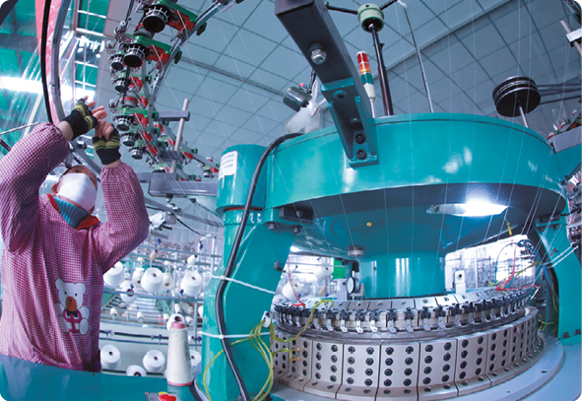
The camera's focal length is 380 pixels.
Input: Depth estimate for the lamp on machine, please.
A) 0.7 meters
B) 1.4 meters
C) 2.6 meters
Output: B)
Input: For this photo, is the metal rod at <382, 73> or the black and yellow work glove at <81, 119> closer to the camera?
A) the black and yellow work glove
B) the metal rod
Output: A)
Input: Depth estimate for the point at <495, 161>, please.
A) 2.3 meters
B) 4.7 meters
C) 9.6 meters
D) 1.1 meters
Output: D)
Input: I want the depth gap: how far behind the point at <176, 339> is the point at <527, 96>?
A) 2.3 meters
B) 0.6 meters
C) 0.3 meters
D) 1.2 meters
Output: C)
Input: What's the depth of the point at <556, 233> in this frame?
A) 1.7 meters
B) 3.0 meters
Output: A)
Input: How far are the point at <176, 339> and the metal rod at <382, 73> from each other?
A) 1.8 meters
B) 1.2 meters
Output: B)
